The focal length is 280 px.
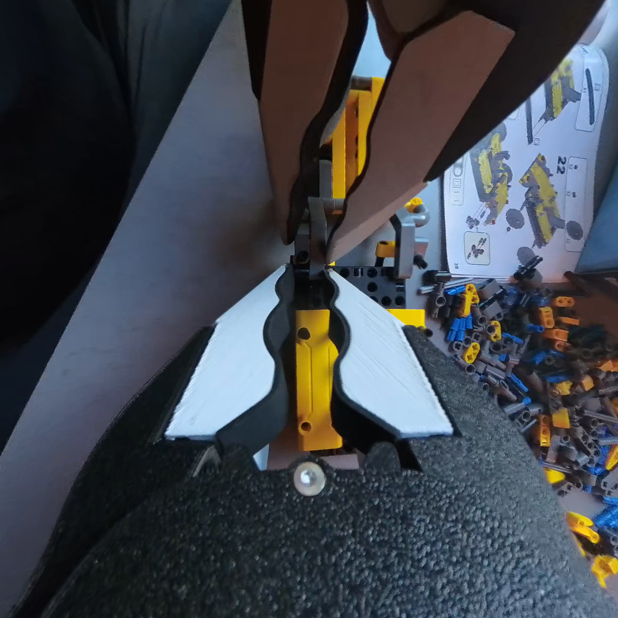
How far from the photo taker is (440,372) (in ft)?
0.260

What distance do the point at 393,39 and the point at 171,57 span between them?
0.245 m

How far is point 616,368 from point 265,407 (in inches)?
11.07

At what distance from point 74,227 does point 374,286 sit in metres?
0.233

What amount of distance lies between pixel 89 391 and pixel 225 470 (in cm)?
14.5

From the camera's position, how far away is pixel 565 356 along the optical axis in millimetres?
204

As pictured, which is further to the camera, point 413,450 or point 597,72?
point 597,72

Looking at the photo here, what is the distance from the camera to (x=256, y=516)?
4.8 centimetres

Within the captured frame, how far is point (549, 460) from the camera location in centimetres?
20.2

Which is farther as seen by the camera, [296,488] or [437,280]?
[437,280]

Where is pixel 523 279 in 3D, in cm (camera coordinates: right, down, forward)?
(15.2, -2.1, 19.5)

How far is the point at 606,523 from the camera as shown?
0.701ft

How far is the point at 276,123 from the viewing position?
102 millimetres

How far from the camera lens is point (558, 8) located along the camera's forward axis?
62mm

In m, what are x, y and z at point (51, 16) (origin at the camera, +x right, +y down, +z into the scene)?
(-0.162, -0.185, 0.172)

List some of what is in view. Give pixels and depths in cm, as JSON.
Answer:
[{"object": "yellow panel", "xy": [312, 377], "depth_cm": 14.6}, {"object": "partly built brick model", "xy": [371, 284], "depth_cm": 15.8}, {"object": "open instruction booklet", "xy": [519, 197], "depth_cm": 20.0}]

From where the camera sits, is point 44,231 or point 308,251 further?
point 44,231

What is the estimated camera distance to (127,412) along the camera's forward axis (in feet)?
0.226
